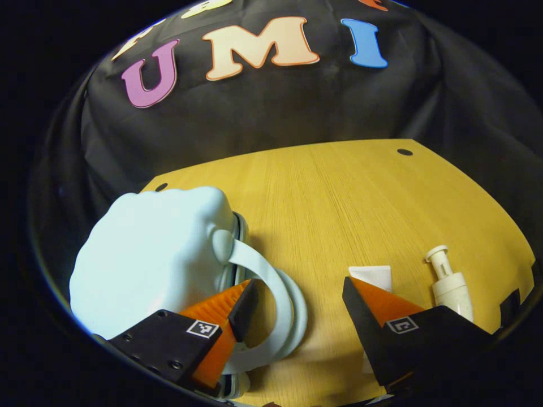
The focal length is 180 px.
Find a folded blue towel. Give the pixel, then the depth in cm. There isn't a folded blue towel in this view.
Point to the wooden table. column 343, row 198
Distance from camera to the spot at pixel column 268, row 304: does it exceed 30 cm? No
